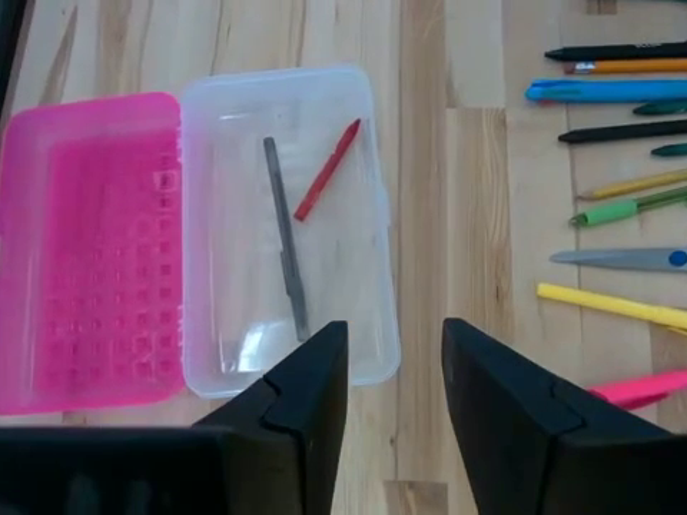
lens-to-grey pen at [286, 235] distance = 0.333 m.
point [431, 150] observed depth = 0.340 m.
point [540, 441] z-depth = 0.060 m.
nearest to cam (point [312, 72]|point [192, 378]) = Point [192, 378].
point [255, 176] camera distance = 0.345 m.
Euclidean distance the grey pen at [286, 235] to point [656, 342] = 0.257 m.
